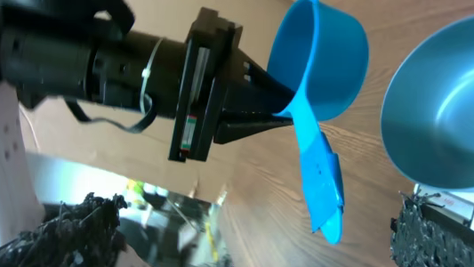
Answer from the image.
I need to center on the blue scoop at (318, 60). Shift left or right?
Right.
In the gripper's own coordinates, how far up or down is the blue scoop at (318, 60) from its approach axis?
2.7 centimetres up.
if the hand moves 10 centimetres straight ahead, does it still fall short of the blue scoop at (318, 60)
No.
